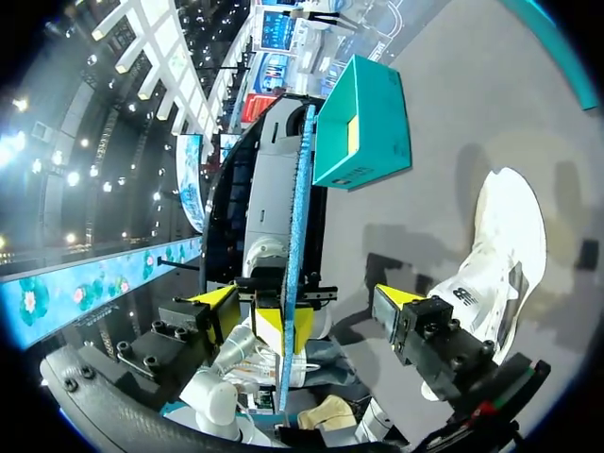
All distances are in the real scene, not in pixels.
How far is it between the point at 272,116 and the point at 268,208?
134.0 centimetres

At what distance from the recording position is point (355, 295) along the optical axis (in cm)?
59.7

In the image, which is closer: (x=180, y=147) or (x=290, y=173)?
(x=290, y=173)

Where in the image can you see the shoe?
(506, 246)

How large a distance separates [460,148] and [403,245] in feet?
0.79

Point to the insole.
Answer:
(299,189)

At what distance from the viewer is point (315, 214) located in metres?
2.67

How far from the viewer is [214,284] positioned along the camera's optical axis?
246.7 centimetres

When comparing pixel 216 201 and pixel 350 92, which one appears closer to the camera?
pixel 350 92

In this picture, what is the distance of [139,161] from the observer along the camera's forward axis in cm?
430.5

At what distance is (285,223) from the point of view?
2.60 metres

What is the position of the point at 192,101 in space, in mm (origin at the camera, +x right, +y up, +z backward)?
(-4400, 4492, -5889)

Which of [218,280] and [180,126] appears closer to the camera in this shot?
[218,280]

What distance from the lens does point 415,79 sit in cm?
34.7

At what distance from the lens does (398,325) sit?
0.259ft

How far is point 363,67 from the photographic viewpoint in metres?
0.38

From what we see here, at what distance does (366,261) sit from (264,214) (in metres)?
2.12

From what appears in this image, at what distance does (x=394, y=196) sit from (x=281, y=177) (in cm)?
227.5

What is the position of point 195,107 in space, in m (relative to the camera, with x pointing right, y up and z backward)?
(-4.275, 4.256, -6.014)
